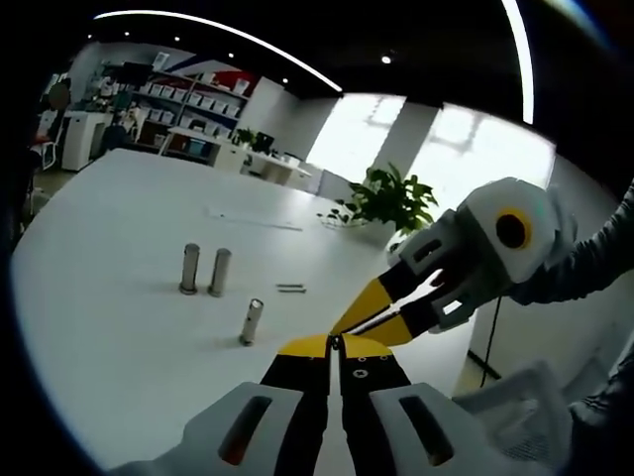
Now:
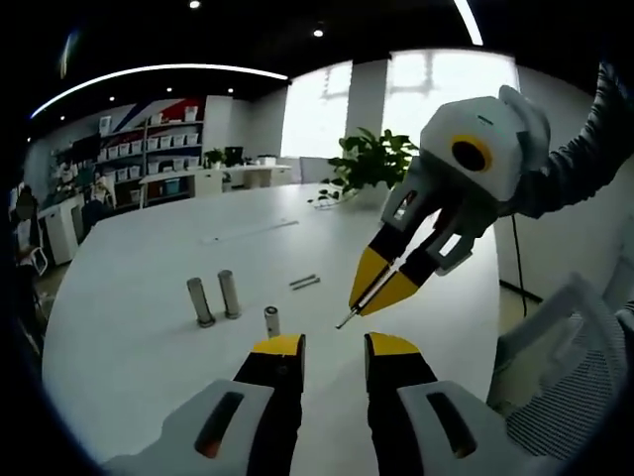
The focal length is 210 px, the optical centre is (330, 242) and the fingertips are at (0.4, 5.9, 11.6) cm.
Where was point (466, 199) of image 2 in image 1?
[479, 269]
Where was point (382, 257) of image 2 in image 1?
[388, 294]
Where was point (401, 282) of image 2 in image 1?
[398, 326]
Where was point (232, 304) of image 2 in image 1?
[219, 283]
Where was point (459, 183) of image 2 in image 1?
[483, 252]
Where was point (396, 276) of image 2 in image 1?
[396, 318]
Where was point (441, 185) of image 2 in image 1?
[463, 247]
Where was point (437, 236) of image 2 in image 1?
[445, 293]
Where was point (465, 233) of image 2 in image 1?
[469, 299]
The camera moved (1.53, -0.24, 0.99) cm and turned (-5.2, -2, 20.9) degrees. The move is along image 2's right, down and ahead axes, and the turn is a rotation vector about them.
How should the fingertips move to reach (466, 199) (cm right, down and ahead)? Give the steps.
In image 1: (479, 269)
Lens distortion: too large to triangulate
Depth: about 13.1 cm
Right of the camera: about 10.1 cm
Down from the camera: about -3.2 cm
Offset = (right, down, depth) - fingertips = (10.1, -3.2, 13.1) - (0.4, 5.9, 11.6) = (9.7, -9.1, 1.5) cm
Would the fingertips close on that exact spot? no
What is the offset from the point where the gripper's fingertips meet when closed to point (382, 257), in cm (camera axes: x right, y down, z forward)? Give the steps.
In image 1: (388, 294)
Lens distortion: too large to triangulate
Depth: about 14.9 cm
Right of the camera = (x - centre x) * depth / focal length = (382 - 330) * 14.9 / 210 = 3.7 cm
Down from the camera = (y - centre y) * depth / focal length = (257 - 242) * 14.9 / 210 = 1.1 cm
Offset = (right, down, depth) - fingertips = (3.7, 1.1, 14.9) - (0.4, 5.9, 11.6) = (3.3, -4.8, 3.3) cm
Would the fingertips close on that exact spot? no
